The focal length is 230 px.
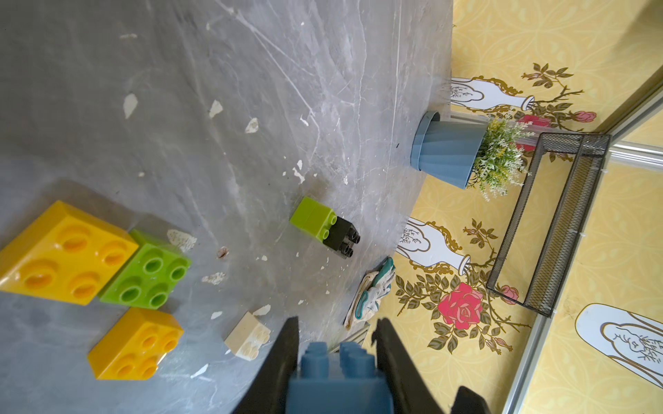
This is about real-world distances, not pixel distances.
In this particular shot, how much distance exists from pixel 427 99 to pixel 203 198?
499 millimetres

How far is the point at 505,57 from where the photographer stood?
0.550 m

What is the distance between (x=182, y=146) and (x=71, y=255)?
0.070m

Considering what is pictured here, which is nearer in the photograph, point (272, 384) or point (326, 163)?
point (272, 384)

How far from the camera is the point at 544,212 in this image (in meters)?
0.666

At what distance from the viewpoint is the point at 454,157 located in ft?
1.566

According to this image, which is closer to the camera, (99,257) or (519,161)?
(99,257)

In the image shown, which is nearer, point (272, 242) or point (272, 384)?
point (272, 384)

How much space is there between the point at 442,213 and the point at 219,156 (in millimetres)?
769

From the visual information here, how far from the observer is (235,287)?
0.213 meters

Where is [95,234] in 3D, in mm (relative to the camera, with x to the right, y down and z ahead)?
(-107, 14, 104)

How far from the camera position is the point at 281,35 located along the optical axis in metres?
0.168

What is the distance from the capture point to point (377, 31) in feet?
0.877

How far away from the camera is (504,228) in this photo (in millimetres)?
703

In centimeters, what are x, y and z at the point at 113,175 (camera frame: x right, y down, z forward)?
(-11.1, -1.2, 11.7)

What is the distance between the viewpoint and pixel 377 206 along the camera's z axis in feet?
1.521

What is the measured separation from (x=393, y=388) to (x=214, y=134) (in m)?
0.157
